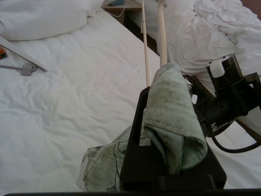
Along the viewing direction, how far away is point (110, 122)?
Approximately 51.8 cm
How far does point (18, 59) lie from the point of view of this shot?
Approximately 72.2 cm
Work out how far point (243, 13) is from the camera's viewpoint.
Approximately 116.8 cm
